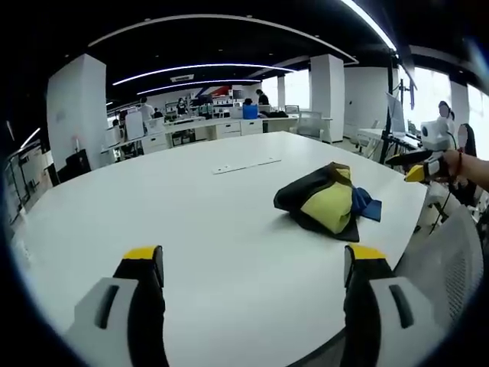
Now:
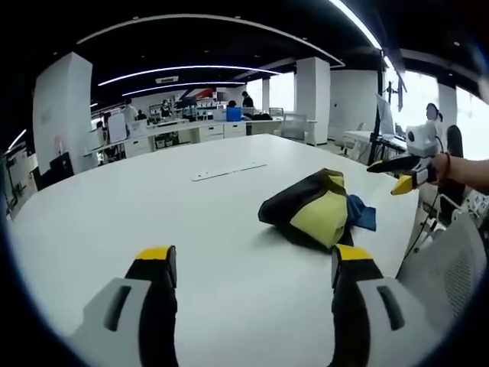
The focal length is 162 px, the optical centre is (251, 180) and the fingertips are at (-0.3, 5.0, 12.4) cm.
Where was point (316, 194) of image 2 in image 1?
[324, 184]
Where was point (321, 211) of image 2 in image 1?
[328, 200]
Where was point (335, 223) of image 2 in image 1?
[341, 211]
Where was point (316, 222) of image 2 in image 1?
[324, 210]
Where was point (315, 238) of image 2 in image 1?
[323, 224]
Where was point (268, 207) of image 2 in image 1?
[282, 195]
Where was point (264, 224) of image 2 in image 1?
[279, 210]
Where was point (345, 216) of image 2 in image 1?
[350, 205]
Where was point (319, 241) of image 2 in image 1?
[327, 226]
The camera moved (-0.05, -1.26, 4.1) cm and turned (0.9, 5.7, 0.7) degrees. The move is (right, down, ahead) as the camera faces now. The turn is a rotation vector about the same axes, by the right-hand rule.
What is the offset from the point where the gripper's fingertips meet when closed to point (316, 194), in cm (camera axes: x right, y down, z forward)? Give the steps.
Match in image 1: (324, 184)
Lens distortion: too large to triangulate
Estimated depth ≈ 28.7 cm
Right of the camera ≈ 12.2 cm
Down from the camera ≈ 2.6 cm
From the fingertips = (right, down, depth) − fingertips = (12.2, 2.6, 28.7) − (-0.3, 5.0, 12.4) = (12.5, -2.4, 16.3) cm
Between the fingers? no
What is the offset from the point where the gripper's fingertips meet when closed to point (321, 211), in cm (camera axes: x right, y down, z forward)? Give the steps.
Match in image 1: (328, 200)
Lens distortion: too large to triangulate
Estimated depth ≈ 25.5 cm
Right of the camera ≈ 11.9 cm
Down from the camera ≈ 5.3 cm
From the fingertips = (right, down, depth) − fingertips = (11.9, 5.3, 25.5) − (-0.3, 5.0, 12.4) = (12.2, 0.3, 13.1) cm
Between the fingers? no
